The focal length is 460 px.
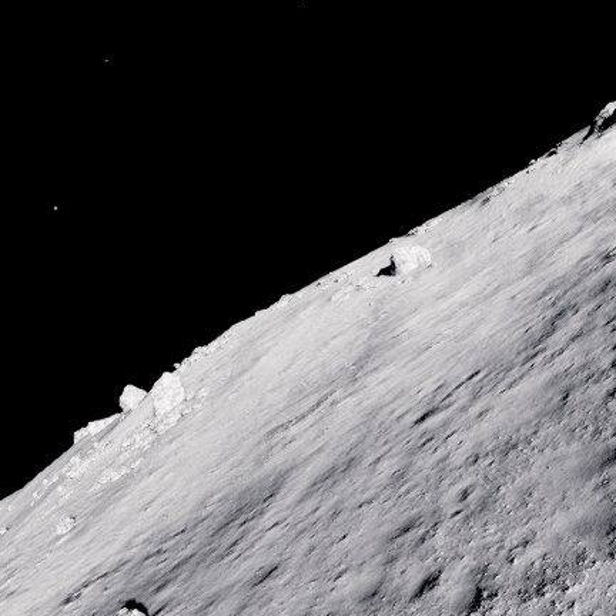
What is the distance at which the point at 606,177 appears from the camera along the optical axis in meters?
33.7

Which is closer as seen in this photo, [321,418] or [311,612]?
[311,612]

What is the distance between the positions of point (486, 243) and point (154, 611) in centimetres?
3173

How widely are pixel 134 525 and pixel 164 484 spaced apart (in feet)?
11.0

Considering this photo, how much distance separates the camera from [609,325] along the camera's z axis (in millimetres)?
12792

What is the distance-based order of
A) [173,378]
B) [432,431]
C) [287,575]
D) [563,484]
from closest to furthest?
[563,484], [287,575], [432,431], [173,378]

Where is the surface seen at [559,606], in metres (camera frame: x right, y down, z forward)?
(3.28, 3.91, 5.59)

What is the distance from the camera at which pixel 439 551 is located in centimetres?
798

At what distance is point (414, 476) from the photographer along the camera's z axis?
1117cm

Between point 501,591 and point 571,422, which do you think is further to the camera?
point 571,422

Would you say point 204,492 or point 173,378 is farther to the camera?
point 173,378

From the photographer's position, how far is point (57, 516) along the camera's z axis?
31686 mm

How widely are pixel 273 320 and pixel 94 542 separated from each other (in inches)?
1088

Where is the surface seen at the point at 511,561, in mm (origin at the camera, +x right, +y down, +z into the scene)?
(3189, 3990, 6794)

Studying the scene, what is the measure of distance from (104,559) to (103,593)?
13.0ft

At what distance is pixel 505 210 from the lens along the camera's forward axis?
42.0 metres

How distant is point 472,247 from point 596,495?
102 feet

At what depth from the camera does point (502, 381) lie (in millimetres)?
13496

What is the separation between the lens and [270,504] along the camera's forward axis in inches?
599

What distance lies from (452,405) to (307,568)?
21.9 ft

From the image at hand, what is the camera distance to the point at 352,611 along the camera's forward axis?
7.80 m

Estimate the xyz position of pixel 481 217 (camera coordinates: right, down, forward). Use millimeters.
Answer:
(16485, -8320, 44410)

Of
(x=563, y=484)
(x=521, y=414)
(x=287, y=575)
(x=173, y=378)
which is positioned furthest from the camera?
(x=173, y=378)
